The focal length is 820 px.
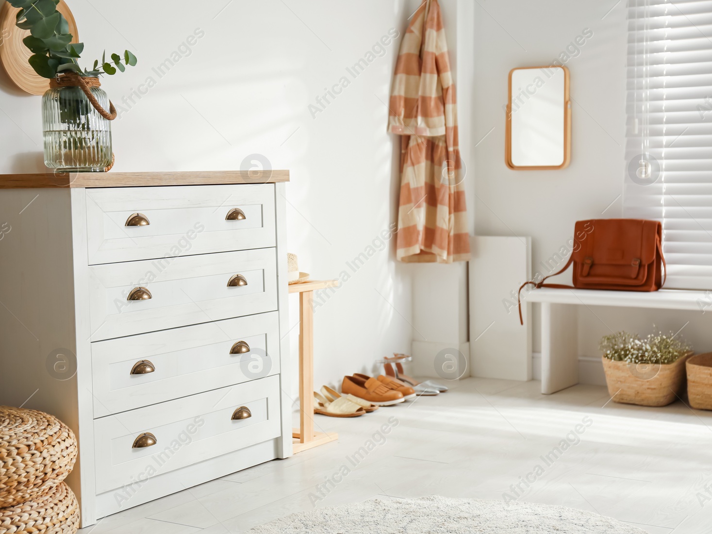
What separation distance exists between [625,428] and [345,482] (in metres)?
1.32

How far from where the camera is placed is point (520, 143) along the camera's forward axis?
173 inches

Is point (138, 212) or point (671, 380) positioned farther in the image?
point (671, 380)

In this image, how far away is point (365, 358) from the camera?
4211 mm

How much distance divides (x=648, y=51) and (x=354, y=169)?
1558 mm

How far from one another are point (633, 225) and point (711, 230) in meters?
0.38

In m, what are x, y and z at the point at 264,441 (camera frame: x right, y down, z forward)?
(-0.33, 0.62, 2.92)

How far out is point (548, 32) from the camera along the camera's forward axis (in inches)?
168

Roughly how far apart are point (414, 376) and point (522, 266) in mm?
848

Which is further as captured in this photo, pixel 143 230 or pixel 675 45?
pixel 675 45

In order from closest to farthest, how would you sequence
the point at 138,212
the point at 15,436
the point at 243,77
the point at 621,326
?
1. the point at 15,436
2. the point at 138,212
3. the point at 243,77
4. the point at 621,326

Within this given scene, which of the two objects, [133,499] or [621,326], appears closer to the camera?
[133,499]

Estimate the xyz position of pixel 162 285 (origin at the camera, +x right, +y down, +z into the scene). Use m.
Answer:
(-0.60, 0.06, 2.53)

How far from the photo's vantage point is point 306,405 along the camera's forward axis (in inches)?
125

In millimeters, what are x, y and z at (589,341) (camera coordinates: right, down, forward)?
(1227, 388, 4281)

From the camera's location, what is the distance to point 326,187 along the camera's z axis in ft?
12.8

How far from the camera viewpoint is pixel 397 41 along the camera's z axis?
14.3 ft

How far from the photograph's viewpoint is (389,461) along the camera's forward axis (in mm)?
2940

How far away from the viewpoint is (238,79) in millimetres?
3387

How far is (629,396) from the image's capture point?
148 inches

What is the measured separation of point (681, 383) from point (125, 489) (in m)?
2.62

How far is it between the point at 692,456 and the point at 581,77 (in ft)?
6.79

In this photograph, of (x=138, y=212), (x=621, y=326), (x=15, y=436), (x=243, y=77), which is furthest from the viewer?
(x=621, y=326)
